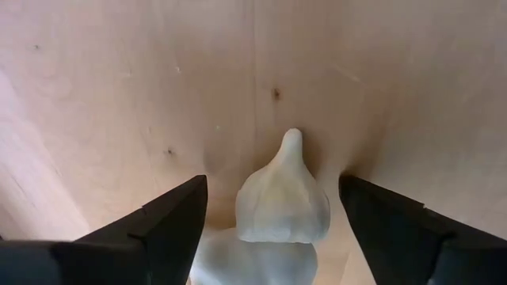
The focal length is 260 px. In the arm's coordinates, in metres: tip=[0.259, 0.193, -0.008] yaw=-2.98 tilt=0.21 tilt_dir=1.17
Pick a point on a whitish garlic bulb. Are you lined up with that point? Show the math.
Whitish garlic bulb: pixel (283, 203)
Spot straight below the gripper: (279, 189)
Offset right in the picture ≈ 0.001 m
Offset up in the picture ≈ 0.012 m, ignoring height (the point only appears below the landing spot because of the viewpoint)
Picture right, in the arm's axes = (cos(yaw), sin(yaw)) = (cos(-2.98), sin(-2.98)) = (-0.987, -0.161)
Picture up, in the arm's axes = (-sin(yaw), cos(yaw)) = (0.161, -0.987)
Move = offset right × picture right + offset up × picture up = 0.001 × (-0.987, -0.161) + 0.012 × (0.161, -0.987) = (0.001, -0.012) m
New position = tip + move = (0.259, 0.193) + (0.001, -0.012) = (0.260, 0.181) m
Length of the move = √(0.001² + (-0.012)²) = 0.012 m
Lined up (within 0.02 m)? 0.012 < 0.02, so yes
